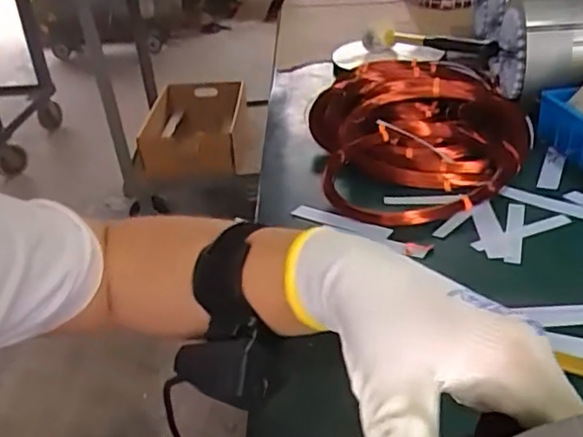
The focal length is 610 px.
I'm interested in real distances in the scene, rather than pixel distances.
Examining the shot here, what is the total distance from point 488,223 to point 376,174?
6.20 inches

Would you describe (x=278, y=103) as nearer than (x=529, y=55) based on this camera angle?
No

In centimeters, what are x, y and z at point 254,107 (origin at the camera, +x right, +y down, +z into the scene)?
(-15.4, -46.3, 253.4)

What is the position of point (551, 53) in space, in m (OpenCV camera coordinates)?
(0.326, -0.207, 0.759)

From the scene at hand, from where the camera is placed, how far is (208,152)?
6.711 feet

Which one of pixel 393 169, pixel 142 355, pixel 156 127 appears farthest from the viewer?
pixel 156 127

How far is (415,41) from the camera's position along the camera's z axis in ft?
3.402

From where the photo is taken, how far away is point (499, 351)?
22.5cm

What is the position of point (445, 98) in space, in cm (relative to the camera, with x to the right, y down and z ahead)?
(19.5, -15.2, 76.9)

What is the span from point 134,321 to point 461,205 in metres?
0.379

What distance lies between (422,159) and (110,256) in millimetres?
440

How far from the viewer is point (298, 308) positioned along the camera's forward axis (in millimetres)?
313

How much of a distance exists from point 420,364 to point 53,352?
1.680 meters

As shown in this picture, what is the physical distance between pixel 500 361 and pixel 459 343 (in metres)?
0.016

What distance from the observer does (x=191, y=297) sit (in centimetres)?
35.1

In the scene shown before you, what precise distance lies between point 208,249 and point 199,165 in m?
1.728

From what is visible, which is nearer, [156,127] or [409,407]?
[409,407]

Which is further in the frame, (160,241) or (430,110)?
(430,110)

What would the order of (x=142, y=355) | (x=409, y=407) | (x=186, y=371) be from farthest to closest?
(x=142, y=355) → (x=186, y=371) → (x=409, y=407)

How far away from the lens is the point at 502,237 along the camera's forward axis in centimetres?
60.0

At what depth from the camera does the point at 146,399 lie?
1.504 meters

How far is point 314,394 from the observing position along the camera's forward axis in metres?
0.462

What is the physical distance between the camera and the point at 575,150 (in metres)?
0.695
